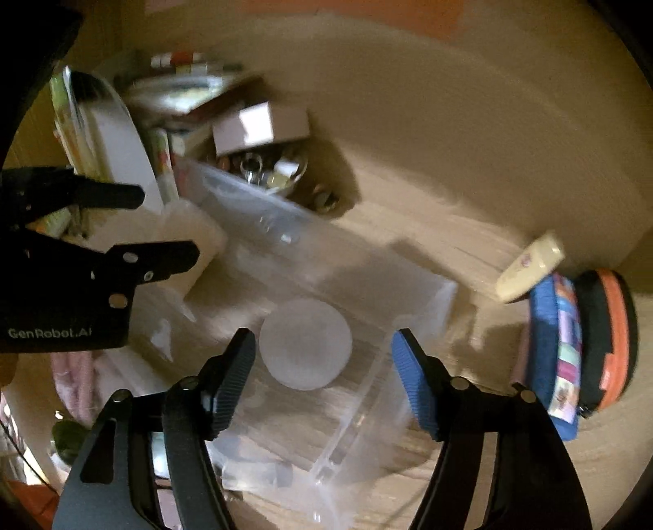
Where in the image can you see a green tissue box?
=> Not in frame.
Tell me the distance from the camera to the surface at (335,137).
=> About 9.4 inches.
Check whether the distance from the camera to the surface at (404,104) is below 3.6 inches. Return a boolean.
=> False
Does this frame include the cream bottle? Return a boolean.
=> True
